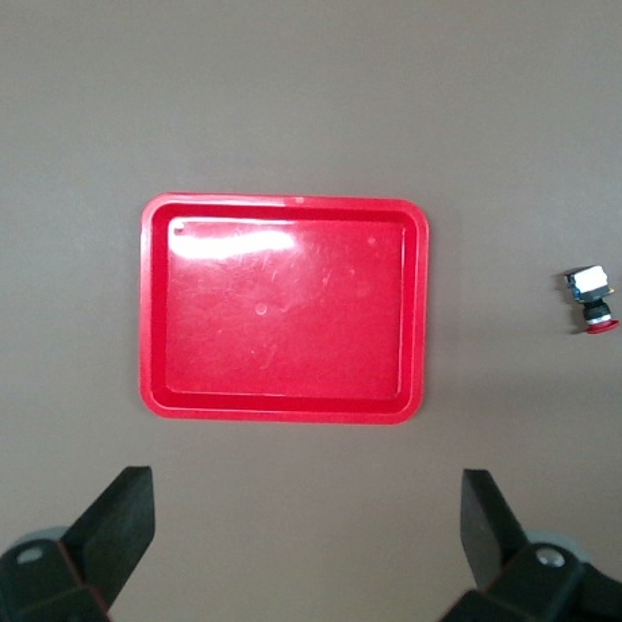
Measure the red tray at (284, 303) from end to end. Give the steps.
Actual size: about 33.2 cm
Edge pixels: (140, 305), (424, 312)
Size in pixels = sqrt((424 - 140)^2 + (312 - 305)^2) = 284 px
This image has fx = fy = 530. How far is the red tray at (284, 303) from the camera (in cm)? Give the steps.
Depth = focal length * actual size / size in pixels = 530 * 33.2 / 284 = 62.0 cm
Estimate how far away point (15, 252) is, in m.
0.63
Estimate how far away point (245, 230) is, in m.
0.63
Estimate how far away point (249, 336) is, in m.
0.64
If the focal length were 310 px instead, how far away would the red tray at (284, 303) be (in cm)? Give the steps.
Depth = focal length * actual size / size in pixels = 310 * 33.2 / 284 = 36.2 cm
